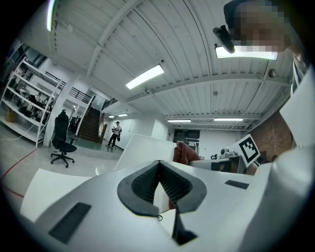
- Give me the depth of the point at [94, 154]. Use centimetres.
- Its depth is about 229.4 cm.
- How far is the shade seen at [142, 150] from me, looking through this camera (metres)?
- Maybe 0.169 m.
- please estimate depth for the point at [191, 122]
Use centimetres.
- I'd say 403.3 cm.
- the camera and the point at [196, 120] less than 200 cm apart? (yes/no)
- No
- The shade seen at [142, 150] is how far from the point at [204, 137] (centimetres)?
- It comes to 493.1 cm.
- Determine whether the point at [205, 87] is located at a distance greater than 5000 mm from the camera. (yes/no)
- No
